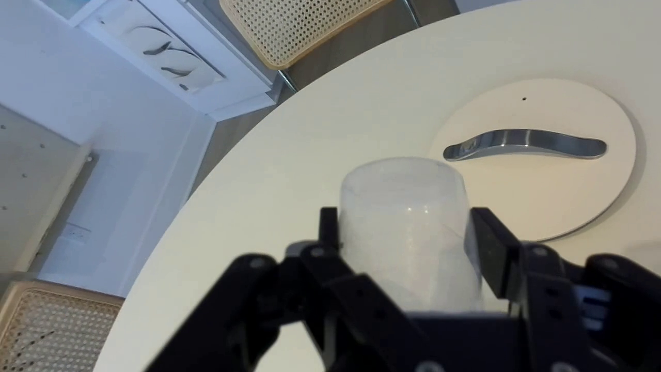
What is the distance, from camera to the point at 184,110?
2389mm

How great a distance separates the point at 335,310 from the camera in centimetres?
9.5

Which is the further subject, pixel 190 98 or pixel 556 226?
pixel 190 98

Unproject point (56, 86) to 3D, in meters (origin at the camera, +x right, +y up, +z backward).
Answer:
(-1.344, 0.489, -1.837)

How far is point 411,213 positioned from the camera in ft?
0.50

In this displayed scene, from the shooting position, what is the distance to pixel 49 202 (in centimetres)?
176.4

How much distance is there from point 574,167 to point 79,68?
2.26m

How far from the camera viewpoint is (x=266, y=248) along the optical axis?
0.59 meters

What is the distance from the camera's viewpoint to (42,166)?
5.766ft

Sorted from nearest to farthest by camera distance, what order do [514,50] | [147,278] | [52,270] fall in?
[514,50] < [147,278] < [52,270]

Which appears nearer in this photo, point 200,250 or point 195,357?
point 195,357

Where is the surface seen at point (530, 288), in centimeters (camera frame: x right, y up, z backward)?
(5.0, -2.6, -9.7)

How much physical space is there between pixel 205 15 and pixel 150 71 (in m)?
0.61

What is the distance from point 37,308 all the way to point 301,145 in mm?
754

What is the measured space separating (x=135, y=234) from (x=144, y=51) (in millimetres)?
990

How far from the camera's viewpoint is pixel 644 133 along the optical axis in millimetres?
363

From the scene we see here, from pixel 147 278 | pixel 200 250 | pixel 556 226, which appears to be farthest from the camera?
pixel 147 278

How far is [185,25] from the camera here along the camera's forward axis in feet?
6.00

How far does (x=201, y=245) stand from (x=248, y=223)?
4.68 inches

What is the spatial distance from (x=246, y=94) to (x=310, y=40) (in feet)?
4.07

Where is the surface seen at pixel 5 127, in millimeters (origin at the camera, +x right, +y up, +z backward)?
(-1439, 262, -1667)

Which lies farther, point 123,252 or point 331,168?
point 123,252

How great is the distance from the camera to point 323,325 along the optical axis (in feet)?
0.35
